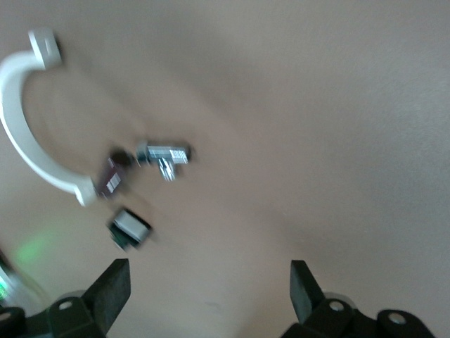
Q1. In this image, is the white curved clip at (21, 127) less than 15 cm from the tips of the fingers? Answer in JSON.
A1. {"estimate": false}

